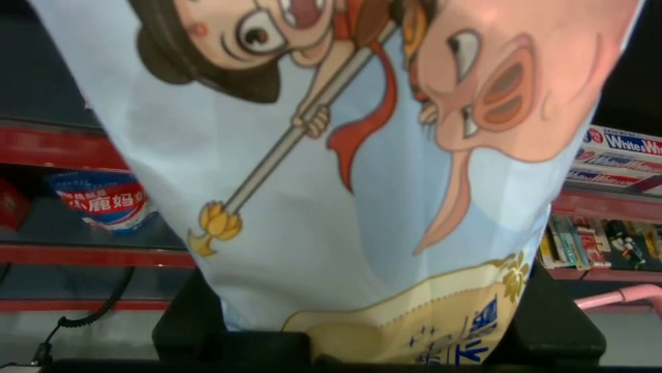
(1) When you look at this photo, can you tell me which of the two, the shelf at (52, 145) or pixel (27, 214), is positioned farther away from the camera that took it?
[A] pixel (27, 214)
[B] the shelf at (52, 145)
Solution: [A]
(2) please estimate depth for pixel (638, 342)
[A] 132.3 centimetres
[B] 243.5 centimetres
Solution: [A]
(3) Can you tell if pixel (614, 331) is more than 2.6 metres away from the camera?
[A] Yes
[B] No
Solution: [B]
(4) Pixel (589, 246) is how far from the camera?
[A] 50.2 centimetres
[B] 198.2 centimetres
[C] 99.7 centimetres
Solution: [C]
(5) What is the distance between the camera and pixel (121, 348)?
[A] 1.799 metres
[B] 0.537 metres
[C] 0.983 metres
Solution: [C]
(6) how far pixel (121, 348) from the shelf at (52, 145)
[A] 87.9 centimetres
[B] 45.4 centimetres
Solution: [A]
